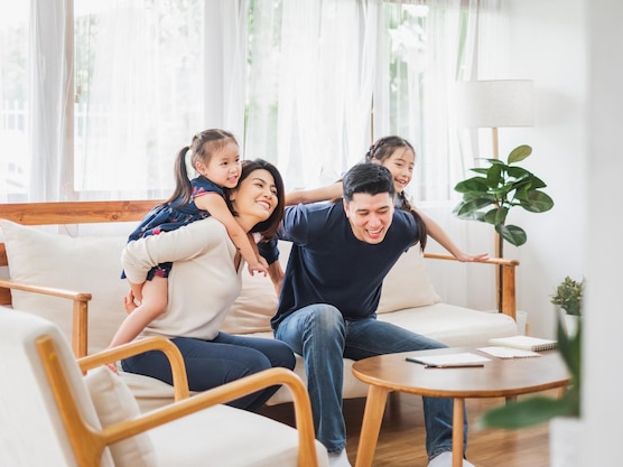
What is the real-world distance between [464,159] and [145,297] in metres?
2.58

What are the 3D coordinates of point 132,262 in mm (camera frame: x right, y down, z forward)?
(-559, 91, 2904)

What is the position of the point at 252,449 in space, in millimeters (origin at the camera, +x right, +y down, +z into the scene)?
(-129, 473, 2037)

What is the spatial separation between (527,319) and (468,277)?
455mm

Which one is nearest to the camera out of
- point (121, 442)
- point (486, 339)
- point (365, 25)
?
point (121, 442)

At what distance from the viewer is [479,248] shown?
5170 millimetres

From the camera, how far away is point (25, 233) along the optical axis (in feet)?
10.9

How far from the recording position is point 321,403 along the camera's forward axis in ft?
9.47

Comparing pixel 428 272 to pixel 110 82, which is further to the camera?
pixel 428 272

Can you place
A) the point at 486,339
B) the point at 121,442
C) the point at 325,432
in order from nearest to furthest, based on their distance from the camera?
the point at 121,442 < the point at 325,432 < the point at 486,339

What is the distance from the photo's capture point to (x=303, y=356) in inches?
123

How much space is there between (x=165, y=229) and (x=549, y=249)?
2.80 metres

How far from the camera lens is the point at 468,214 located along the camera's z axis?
4527 millimetres

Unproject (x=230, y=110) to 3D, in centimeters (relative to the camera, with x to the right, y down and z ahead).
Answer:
(-36, -55, 417)

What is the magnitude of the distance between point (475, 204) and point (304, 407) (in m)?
2.66

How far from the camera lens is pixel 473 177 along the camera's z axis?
4676 millimetres

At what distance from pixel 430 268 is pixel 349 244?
184cm

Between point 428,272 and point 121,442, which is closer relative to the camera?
point 121,442

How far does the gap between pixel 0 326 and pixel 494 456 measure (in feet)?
6.90

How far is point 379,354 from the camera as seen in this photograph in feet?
10.4

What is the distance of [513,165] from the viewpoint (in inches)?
208

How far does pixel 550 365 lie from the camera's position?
8.90ft

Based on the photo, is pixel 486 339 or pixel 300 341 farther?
pixel 486 339
